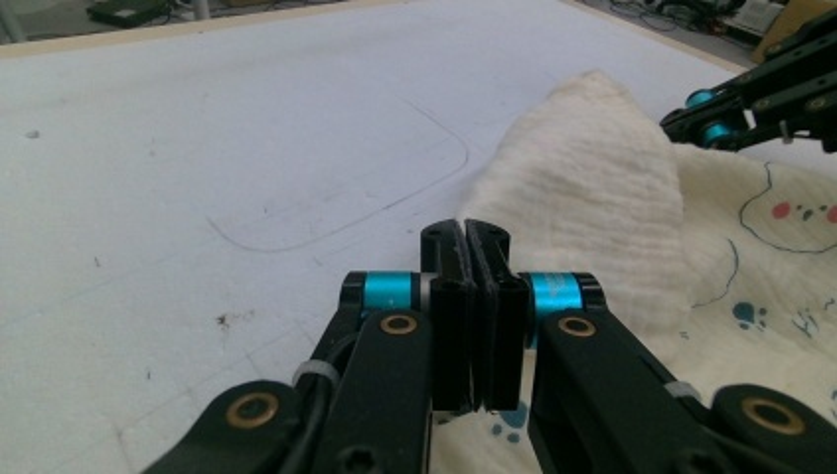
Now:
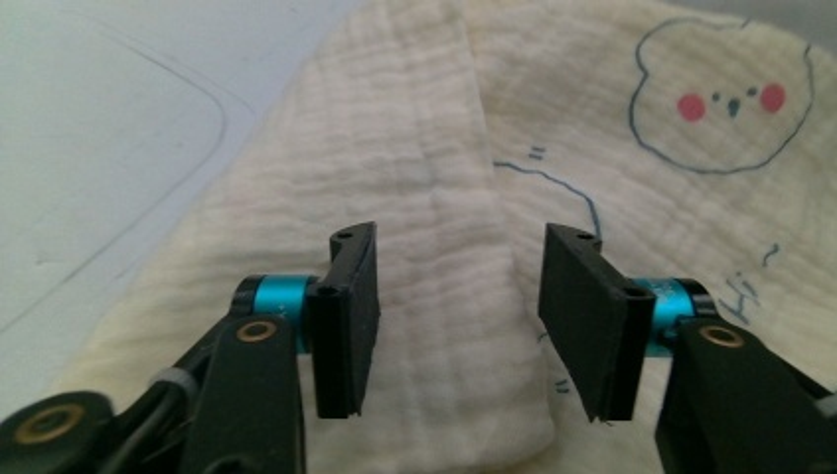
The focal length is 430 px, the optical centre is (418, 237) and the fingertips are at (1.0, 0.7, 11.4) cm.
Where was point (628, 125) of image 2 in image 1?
[739, 212]
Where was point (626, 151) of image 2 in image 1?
[733, 224]
